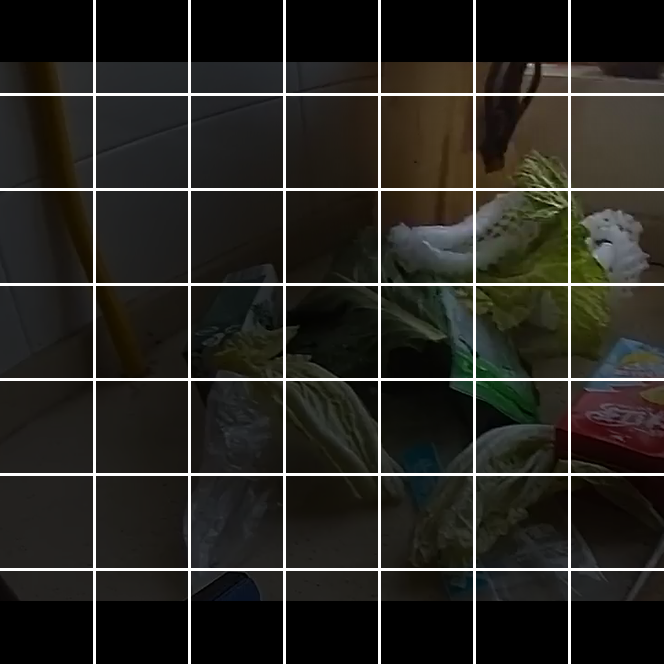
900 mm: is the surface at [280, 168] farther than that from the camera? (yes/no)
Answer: No.
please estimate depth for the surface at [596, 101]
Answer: Roughly 568 mm.
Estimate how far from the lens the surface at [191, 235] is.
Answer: Roughly 603 mm.
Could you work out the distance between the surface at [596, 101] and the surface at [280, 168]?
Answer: Roughly 299 mm.
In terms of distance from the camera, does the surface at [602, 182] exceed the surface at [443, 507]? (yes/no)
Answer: Yes.
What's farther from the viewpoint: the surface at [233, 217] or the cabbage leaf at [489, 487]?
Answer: The surface at [233, 217].
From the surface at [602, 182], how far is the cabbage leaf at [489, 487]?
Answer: Roughly 394 mm.
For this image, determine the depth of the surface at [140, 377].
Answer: Roughly 534 mm.
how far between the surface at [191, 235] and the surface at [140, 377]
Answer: Roughly 140 mm.
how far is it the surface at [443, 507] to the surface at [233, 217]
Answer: Roughly 401 mm.
